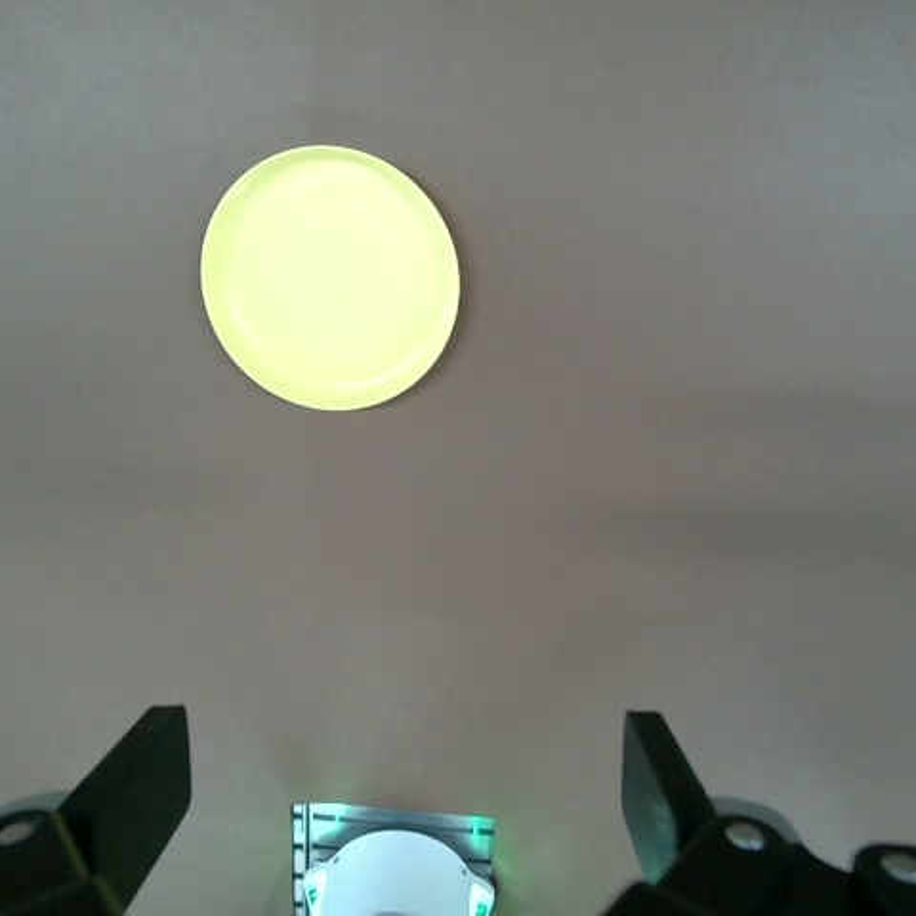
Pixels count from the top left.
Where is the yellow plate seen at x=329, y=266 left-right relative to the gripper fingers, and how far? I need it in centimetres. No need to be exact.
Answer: Just about 8 cm left.
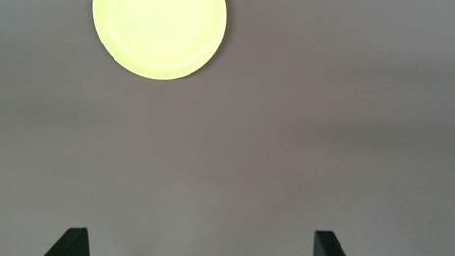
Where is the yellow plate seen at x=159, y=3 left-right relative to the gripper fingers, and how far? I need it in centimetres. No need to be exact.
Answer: Just about 9 cm left.
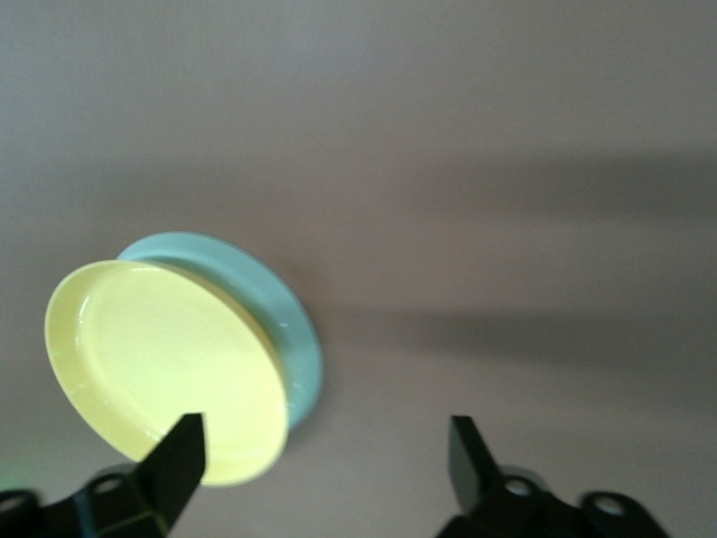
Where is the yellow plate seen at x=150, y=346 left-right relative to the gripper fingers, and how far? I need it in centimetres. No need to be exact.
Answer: Just about 14 cm left.
